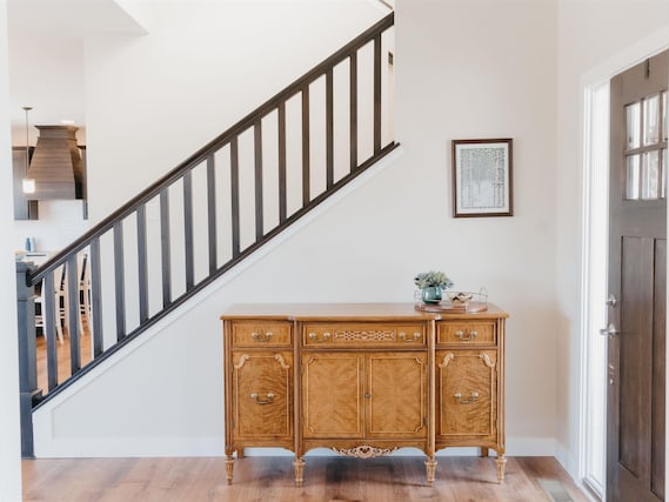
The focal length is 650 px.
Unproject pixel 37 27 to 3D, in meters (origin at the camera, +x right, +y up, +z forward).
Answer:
(-2.07, 1.56, 4.53)

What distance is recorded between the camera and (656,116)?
2.66 meters

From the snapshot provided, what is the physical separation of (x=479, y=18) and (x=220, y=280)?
7.27ft

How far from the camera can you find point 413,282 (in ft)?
13.1

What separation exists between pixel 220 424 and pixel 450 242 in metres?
1.80

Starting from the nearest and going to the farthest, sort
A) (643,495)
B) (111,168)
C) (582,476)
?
1. (643,495)
2. (582,476)
3. (111,168)

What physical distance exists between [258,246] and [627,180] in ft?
6.84

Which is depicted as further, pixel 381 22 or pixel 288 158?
pixel 288 158

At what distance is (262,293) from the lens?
3.98 metres

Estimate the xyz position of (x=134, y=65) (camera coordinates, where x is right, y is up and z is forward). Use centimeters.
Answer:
(-149, 139, 485)

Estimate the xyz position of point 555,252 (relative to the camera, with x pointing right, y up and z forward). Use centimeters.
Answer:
(134, -1, 394)

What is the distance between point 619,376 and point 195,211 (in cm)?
317

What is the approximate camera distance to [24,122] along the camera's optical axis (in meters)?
9.43

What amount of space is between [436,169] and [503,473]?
1794 millimetres

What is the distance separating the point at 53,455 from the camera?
13.0 ft

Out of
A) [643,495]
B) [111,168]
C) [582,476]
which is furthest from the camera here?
[111,168]

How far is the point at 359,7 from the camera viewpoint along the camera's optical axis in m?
4.89

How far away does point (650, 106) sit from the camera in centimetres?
272

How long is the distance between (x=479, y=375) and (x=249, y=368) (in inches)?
48.9

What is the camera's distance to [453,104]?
3930 mm

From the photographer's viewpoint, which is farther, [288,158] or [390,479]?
[288,158]

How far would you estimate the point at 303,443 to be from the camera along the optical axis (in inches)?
138

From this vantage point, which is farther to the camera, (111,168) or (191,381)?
(111,168)
